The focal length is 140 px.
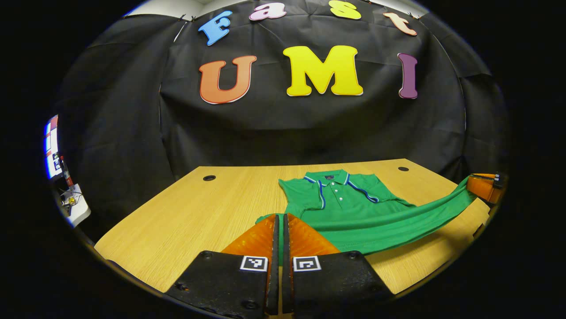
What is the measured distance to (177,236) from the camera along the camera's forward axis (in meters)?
0.218

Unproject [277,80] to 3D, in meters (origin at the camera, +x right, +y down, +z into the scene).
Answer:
(-0.021, -0.439, 0.580)

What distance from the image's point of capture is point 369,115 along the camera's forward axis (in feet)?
1.998

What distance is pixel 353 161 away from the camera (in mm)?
691

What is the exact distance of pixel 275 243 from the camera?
82mm

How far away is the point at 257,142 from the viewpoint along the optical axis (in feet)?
2.199

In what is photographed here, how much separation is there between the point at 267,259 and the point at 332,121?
0.682 m

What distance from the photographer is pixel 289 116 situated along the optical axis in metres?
0.628

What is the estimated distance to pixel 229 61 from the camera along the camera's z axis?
0.538 metres

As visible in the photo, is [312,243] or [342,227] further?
[342,227]

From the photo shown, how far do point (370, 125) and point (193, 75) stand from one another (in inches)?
40.48

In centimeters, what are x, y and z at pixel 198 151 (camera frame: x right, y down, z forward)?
(-46.0, -5.9, 68.9)

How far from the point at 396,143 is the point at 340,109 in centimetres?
43.1

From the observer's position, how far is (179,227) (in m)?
0.251

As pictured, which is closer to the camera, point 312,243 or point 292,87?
point 312,243

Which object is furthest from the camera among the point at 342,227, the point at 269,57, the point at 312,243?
the point at 269,57

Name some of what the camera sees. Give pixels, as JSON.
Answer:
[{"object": "wooden table", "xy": [189, 216]}, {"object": "green polo shirt", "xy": [353, 206]}]

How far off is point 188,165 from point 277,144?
0.547 meters
